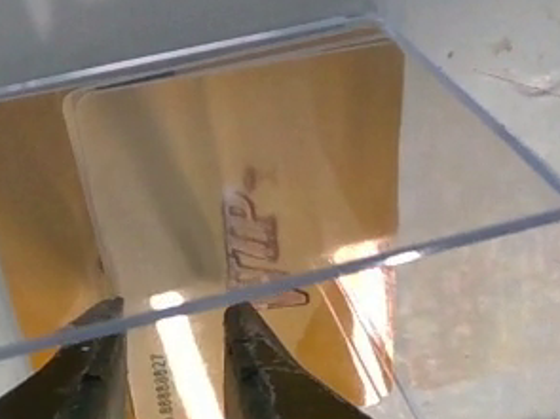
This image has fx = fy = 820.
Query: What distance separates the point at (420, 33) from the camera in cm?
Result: 14 cm.
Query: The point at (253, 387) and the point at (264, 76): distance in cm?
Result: 6 cm.
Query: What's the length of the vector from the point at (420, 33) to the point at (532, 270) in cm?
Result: 7 cm.
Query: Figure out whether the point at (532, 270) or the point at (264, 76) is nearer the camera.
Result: The point at (264, 76).
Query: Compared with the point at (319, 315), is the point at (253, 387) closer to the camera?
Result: Yep.
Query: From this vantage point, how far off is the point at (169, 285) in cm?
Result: 15 cm.
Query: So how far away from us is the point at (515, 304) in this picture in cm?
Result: 20 cm.
